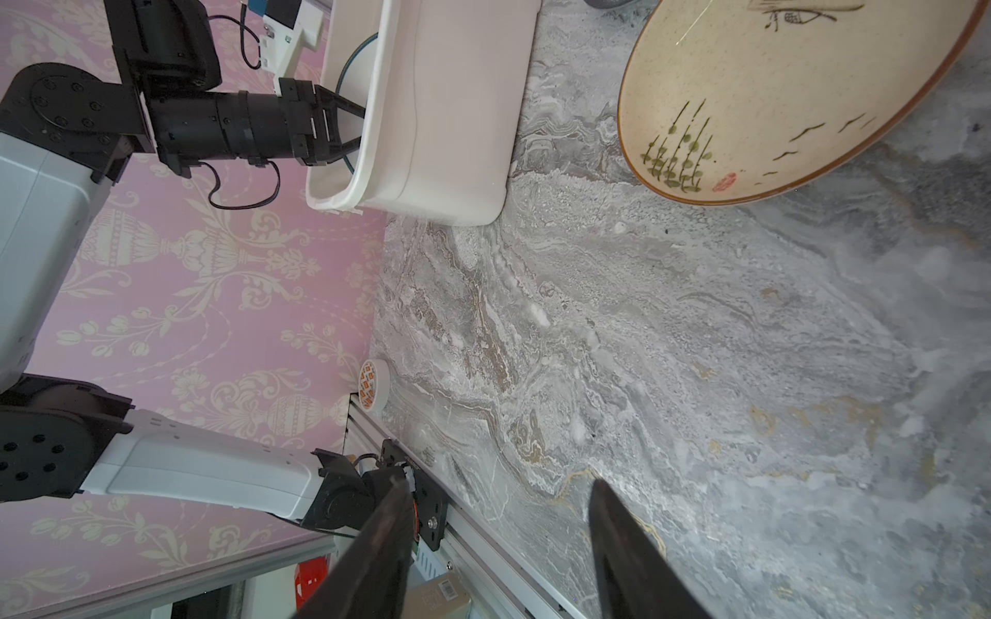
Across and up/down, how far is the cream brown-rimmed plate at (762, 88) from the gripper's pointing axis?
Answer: 17.5 cm to the right and 10.4 cm up.
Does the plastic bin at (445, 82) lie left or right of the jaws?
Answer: Left.
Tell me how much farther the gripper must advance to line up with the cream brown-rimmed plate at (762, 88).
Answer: ~20.4 cm.
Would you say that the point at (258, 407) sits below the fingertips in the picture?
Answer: No.
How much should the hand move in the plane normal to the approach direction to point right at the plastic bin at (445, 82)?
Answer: 5.3 cm to the left and 11.7 cm up.
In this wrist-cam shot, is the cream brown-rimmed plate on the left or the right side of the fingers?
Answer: Right.
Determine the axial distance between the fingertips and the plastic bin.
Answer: ~33.3 cm.
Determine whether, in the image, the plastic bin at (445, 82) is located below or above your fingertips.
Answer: Above.
